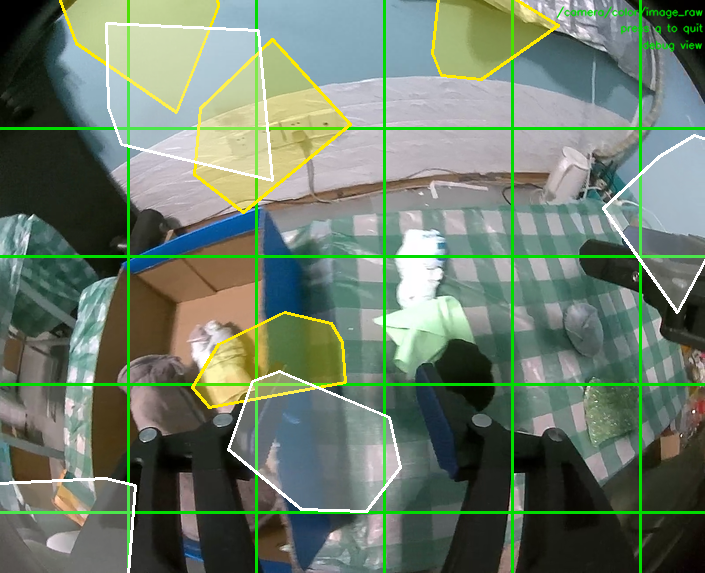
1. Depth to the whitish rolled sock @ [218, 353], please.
9.8 inches, roughly.
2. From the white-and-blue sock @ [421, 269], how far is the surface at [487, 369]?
4.7 inches or so.
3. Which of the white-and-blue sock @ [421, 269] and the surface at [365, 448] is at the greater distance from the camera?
The white-and-blue sock @ [421, 269] is further away.
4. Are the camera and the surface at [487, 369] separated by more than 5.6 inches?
Yes
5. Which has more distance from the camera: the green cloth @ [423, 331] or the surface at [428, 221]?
The surface at [428, 221] is further.
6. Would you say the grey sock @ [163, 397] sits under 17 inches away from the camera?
Yes
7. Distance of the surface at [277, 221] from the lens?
Roughly 35.5 inches.
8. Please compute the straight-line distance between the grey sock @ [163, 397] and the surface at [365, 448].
They're about 7.9 inches apart.
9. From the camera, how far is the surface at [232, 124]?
Estimated at 24.1 inches.
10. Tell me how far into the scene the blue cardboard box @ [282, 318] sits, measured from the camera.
The depth is 8.6 inches.
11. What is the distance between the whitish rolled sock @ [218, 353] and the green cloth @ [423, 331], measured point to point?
About 8.0 inches apart.
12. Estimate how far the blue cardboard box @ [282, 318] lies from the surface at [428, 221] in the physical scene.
That's roughly 8.8 inches.
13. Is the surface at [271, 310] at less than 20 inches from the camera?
Yes
